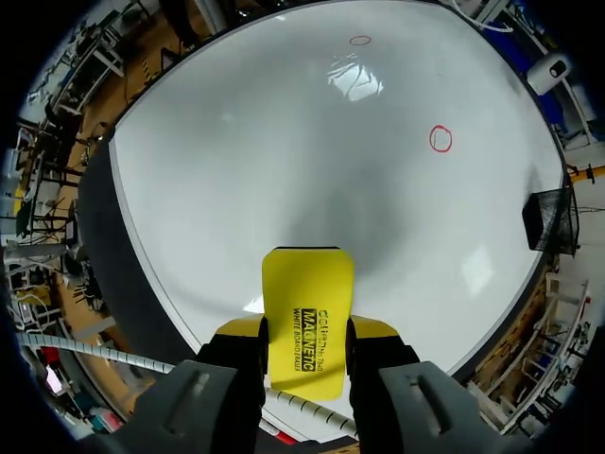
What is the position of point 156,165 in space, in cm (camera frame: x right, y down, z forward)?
(-17.4, -7.6, 17.1)

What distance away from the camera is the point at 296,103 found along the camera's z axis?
0.17 m

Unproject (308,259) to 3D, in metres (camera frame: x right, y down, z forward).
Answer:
(0.001, 0.013, 0.093)

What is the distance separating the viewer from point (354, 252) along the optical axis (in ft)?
0.54

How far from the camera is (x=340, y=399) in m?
0.17

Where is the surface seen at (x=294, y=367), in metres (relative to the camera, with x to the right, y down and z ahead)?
(-0.007, 0.074, 0.090)

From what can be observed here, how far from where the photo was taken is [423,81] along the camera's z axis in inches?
6.42

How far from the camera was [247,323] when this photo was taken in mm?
86

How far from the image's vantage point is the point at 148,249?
171 millimetres

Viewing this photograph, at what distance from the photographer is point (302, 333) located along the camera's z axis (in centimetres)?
9.1

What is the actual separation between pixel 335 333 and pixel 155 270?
0.656 ft

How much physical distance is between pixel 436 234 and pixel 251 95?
234 millimetres

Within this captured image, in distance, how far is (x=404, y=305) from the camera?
0.540 feet

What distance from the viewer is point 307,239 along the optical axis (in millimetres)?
167

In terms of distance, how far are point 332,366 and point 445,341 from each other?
0.17 m

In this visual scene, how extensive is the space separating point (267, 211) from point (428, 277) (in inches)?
6.43

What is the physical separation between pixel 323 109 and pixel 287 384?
0.22 m

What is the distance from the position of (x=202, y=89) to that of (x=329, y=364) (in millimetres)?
292
